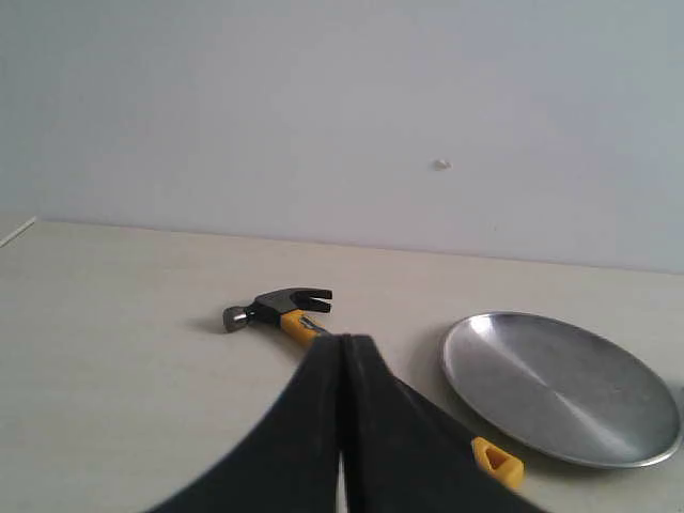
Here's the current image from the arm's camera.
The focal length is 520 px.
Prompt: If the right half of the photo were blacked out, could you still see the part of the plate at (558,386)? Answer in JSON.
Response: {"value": "no"}

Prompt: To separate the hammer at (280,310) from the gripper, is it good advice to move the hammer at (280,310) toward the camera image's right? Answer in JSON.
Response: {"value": "no"}

